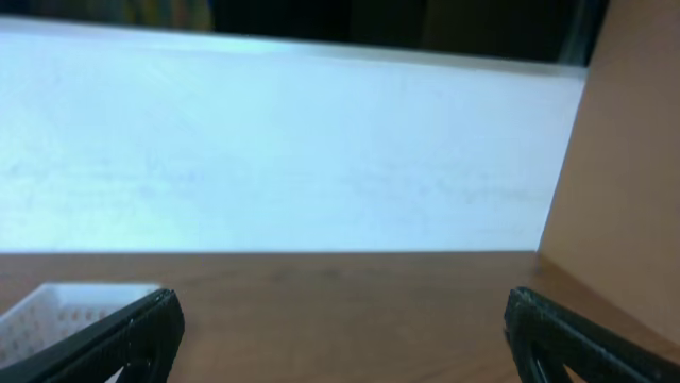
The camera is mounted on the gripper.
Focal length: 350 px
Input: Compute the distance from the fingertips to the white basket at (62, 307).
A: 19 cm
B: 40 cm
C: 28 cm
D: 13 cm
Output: B
